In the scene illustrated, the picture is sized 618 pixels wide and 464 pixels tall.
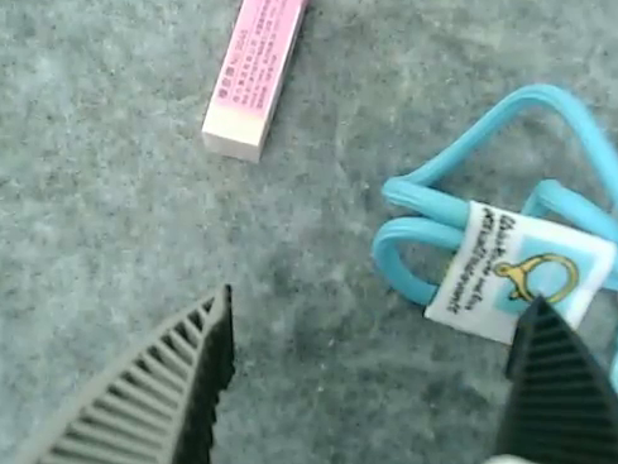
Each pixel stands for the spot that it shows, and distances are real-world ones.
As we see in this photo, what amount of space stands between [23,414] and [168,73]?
9.5 centimetres

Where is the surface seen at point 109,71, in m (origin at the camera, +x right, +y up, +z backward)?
(-0.055, 0.044, -0.156)

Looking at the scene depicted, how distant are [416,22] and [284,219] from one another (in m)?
0.068

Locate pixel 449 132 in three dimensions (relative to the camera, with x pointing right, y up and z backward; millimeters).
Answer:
(38, 27, -155)

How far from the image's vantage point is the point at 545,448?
9.1cm

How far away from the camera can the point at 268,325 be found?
143mm

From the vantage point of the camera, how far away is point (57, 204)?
14.9cm

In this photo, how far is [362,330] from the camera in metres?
0.145

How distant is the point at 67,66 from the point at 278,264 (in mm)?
80

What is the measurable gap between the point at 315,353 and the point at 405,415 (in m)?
0.027

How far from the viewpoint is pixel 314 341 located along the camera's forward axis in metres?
0.144

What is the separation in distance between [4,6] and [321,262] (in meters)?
0.115

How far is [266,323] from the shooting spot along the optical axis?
0.471 ft

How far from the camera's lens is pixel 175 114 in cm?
15.4

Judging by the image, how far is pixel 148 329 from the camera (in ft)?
0.466

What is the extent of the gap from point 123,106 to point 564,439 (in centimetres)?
12.9

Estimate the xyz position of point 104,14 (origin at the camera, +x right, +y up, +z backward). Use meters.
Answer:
(-0.058, 0.061, -0.160)

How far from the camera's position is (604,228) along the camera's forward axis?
0.422 feet
